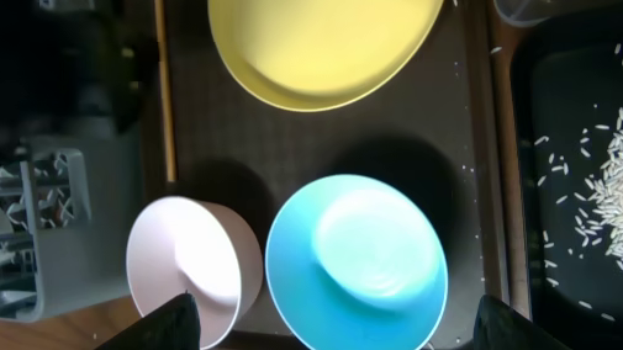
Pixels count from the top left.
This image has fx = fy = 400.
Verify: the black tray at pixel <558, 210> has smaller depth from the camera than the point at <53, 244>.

yes

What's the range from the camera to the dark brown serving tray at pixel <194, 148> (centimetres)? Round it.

36 cm from the camera.

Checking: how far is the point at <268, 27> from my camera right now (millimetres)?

Around 316 mm.

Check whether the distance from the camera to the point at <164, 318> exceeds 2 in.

yes

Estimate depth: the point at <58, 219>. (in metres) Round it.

Its depth is about 0.33 m.

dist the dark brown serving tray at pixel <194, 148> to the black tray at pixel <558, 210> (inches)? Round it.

~11 in

